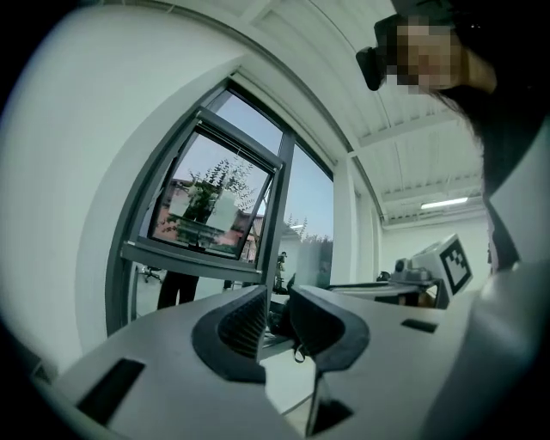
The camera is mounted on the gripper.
The camera sees point (381, 209) at a depth of 2.74 m.
The distance between the camera and point (204, 147) comes out to 0.73 m.
The scene depth at point (241, 276) is 0.71 m.
Relative to the camera, point (298, 142) sits at a depth of 1.32 m.
Depth-wise, point (370, 175) exceeds point (255, 261) by 1.15 m.
